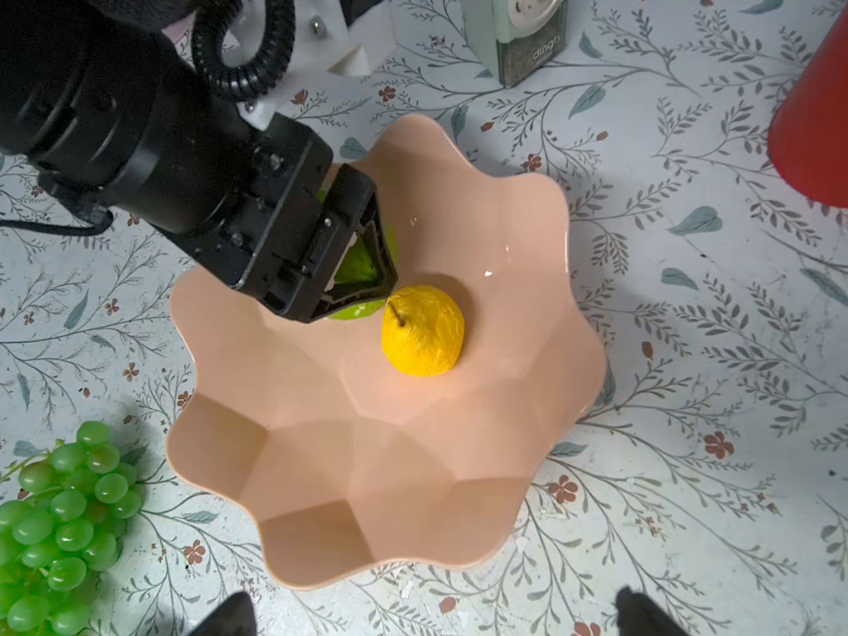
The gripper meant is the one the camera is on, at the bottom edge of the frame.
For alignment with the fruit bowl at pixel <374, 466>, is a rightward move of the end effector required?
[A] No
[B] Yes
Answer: A
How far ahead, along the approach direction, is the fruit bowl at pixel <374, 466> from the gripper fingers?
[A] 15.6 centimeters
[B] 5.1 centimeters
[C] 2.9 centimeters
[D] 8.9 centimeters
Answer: A
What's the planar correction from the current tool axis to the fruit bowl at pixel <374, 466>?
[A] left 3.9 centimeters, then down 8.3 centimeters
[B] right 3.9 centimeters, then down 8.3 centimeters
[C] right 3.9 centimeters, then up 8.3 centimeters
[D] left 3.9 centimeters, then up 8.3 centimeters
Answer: A
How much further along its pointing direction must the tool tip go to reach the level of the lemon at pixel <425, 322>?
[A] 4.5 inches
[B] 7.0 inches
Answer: B
